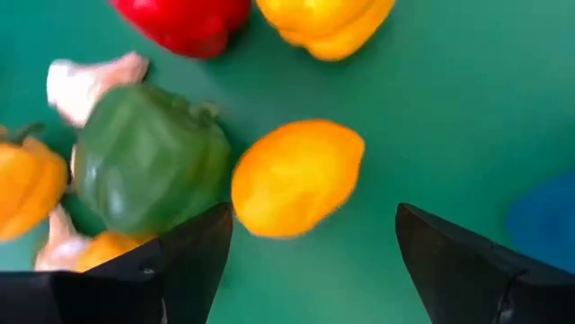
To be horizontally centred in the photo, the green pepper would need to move right.
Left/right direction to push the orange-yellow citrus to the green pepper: left.
